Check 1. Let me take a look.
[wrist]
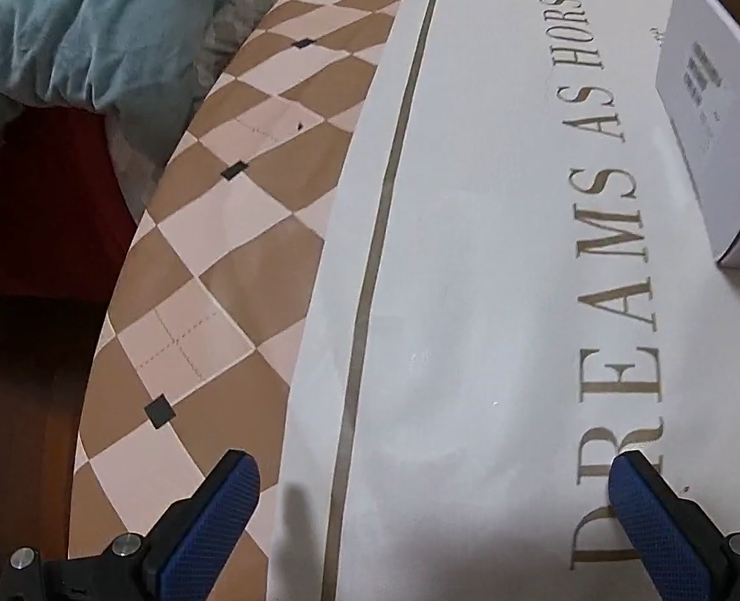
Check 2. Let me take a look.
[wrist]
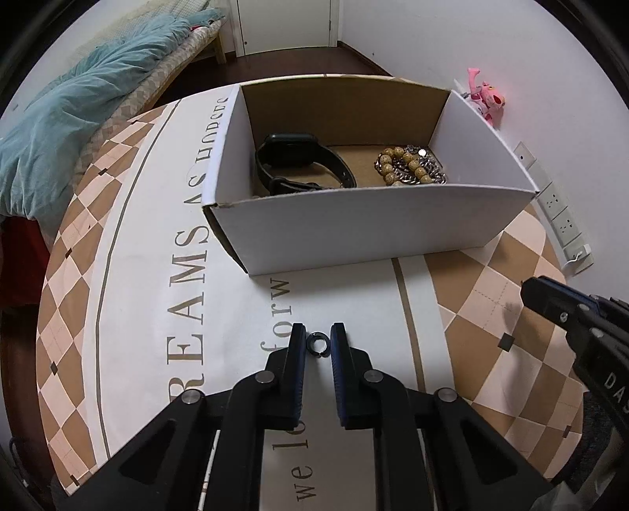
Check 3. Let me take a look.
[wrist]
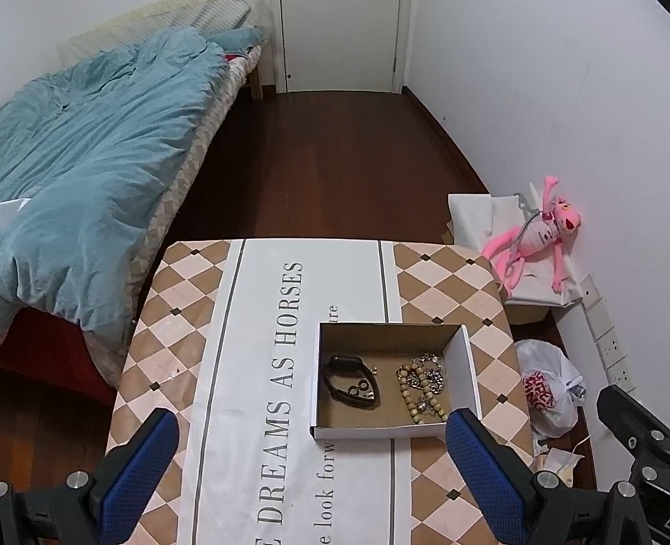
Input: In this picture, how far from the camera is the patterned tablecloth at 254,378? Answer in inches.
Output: 15.2
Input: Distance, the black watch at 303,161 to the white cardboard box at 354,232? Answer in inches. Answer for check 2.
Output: 3.7
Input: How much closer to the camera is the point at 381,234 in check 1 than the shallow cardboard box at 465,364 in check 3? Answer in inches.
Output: 7.1
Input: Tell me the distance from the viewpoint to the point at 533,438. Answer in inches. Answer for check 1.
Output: 4.7
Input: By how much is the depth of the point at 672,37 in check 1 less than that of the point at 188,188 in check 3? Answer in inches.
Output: 23.3
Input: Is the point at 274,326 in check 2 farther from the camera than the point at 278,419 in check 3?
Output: No
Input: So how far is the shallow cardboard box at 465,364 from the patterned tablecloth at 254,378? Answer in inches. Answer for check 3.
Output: 10.2
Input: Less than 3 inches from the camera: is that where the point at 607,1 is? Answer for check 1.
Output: No
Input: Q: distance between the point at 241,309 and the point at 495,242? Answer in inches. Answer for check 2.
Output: 7.9
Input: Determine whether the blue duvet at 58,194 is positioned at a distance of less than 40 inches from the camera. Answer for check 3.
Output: Yes
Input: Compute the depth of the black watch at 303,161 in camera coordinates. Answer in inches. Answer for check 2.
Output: 6.8
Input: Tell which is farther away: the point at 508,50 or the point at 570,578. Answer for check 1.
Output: point at 508,50
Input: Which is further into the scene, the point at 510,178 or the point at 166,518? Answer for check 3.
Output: point at 510,178
